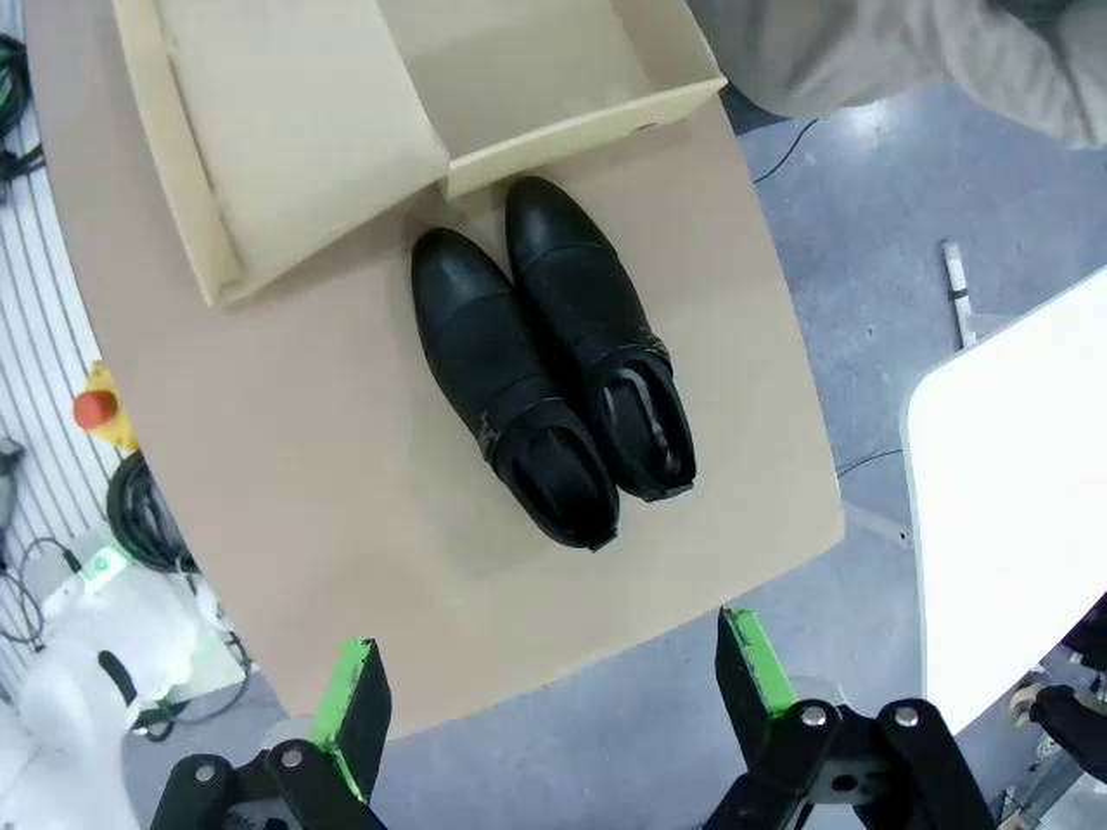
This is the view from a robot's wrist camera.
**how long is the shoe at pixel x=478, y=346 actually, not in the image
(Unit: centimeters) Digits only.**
26.2

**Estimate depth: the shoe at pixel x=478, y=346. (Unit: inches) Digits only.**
17.9

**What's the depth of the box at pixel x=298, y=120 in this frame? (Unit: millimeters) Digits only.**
393

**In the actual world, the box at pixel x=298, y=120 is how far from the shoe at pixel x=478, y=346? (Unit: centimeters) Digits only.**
21.6

